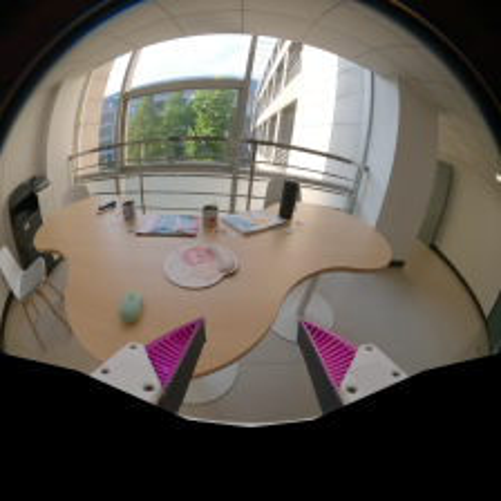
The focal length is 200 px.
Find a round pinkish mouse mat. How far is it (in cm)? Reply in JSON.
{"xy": [193, 269], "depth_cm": 60.3}
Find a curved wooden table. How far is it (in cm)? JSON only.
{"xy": [269, 269], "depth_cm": 66.0}
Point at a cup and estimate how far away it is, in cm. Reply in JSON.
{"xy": [211, 218], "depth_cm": 84.8}
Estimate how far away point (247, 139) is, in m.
1.824
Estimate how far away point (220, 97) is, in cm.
163.1
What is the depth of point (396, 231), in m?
1.920
